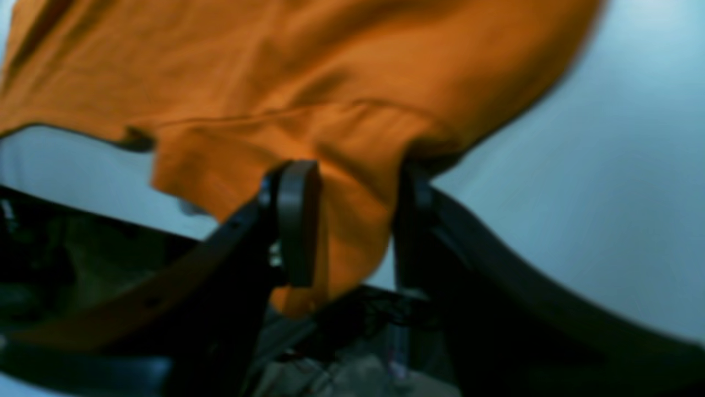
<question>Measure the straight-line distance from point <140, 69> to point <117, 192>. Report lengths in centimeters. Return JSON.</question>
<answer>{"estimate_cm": 8.9}</answer>
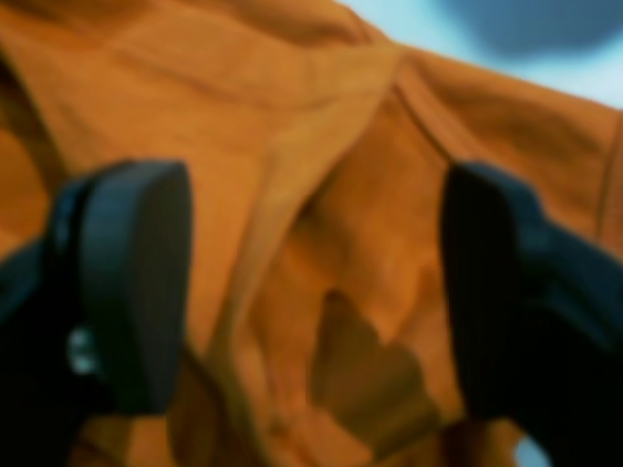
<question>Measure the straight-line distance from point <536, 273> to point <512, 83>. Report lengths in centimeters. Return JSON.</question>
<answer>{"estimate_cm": 9.7}</answer>
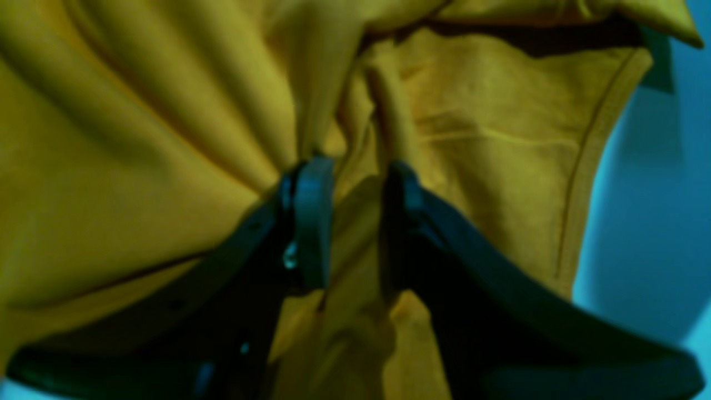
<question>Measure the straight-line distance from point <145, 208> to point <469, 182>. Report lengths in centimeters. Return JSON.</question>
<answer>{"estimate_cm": 11.5}</answer>
